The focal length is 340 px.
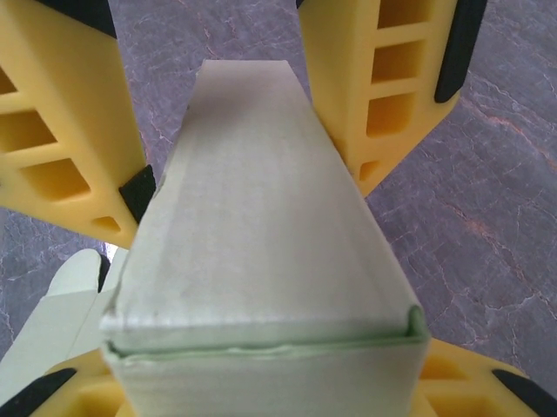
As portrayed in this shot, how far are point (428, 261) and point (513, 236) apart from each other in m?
0.074

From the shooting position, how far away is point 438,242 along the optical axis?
261mm

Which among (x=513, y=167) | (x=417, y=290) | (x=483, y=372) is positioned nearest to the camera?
(x=483, y=372)

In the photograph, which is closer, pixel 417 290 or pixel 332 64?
pixel 332 64

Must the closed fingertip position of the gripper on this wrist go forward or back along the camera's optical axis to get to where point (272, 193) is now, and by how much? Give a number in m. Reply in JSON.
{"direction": "back", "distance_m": 0.033}

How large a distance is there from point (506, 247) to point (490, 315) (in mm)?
57

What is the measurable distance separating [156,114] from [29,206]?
25.1cm

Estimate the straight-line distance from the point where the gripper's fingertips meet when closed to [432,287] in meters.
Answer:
0.191

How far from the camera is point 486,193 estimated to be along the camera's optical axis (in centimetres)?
28.0

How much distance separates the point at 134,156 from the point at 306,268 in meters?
0.064

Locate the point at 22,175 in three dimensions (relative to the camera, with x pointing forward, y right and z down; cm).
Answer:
(6.8, -5.2, -0.6)

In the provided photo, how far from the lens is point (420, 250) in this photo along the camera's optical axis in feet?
0.848

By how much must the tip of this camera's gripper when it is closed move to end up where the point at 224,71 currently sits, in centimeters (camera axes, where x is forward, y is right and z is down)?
(3.9, -2.3, -8.8)

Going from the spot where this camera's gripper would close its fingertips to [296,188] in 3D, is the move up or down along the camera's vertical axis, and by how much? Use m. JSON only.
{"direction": "up", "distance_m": 0.038}

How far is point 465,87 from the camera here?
32.4cm

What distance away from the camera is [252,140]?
0.079 m

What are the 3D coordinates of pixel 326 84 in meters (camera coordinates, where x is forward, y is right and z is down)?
(0.085, 0.011, -0.030)

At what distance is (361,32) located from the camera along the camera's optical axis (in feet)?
0.204

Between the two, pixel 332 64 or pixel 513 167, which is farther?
pixel 513 167

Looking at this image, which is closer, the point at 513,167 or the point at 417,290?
the point at 417,290

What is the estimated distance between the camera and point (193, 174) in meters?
0.066

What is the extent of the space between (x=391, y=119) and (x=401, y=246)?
197 mm

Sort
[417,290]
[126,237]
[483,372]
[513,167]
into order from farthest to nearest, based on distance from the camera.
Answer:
[513,167] > [417,290] > [126,237] > [483,372]

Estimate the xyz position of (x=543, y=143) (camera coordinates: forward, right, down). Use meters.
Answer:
(0.301, 0.233, -0.055)

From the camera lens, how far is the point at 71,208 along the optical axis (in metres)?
0.074

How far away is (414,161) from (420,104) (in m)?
0.230

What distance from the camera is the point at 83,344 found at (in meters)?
0.202
